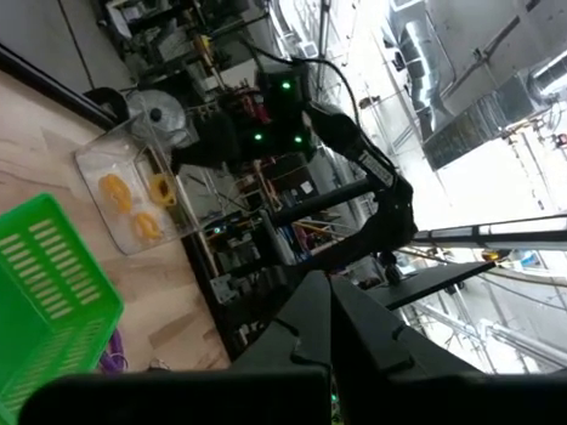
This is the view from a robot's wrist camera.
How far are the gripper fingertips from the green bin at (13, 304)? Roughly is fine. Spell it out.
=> thirty-one centimetres
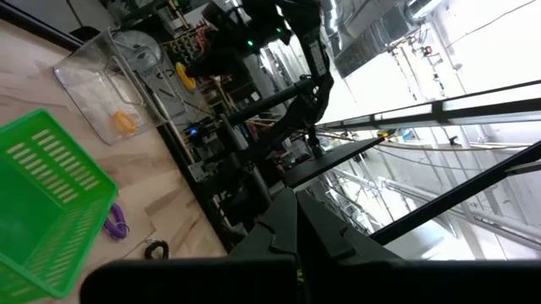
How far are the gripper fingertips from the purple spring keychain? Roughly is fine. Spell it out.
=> thirty-six centimetres
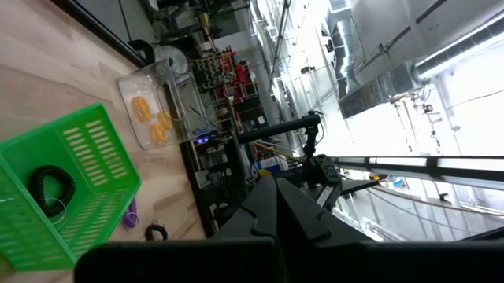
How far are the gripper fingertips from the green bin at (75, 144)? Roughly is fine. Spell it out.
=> thirty centimetres
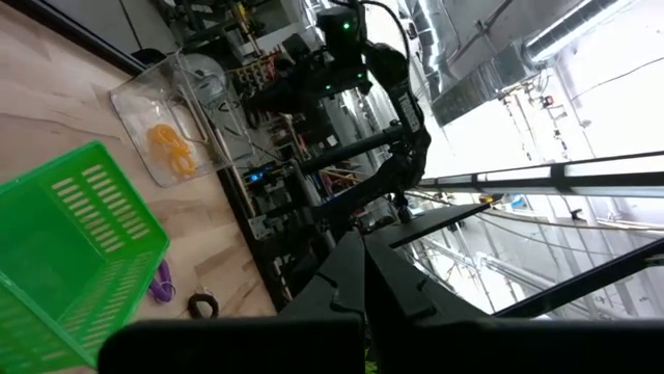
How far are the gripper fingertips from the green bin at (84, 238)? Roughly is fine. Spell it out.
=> thirty-two centimetres
